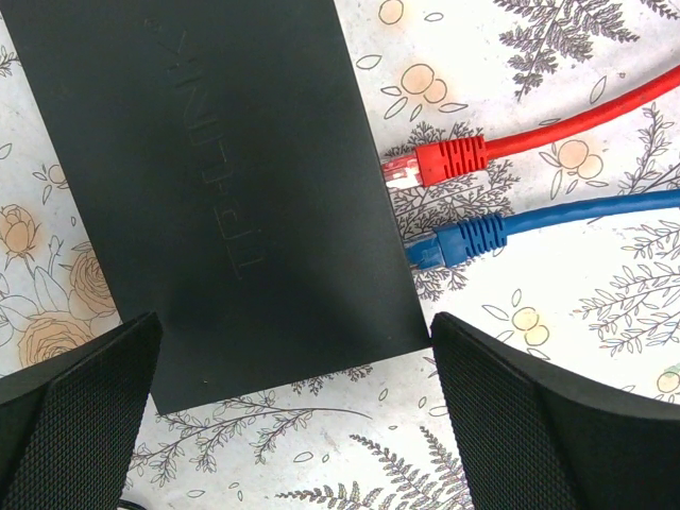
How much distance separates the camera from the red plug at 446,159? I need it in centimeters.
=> Maybe 15.0 centimeters.
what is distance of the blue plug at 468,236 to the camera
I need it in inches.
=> I'd say 6.1 inches.
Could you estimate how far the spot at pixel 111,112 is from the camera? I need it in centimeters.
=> Looks like 13.9 centimeters.
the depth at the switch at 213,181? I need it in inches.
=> About 5.6 inches from the camera.
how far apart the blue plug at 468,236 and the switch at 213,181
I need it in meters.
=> approx 0.085 meters
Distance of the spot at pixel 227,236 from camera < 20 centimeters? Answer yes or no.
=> Yes.
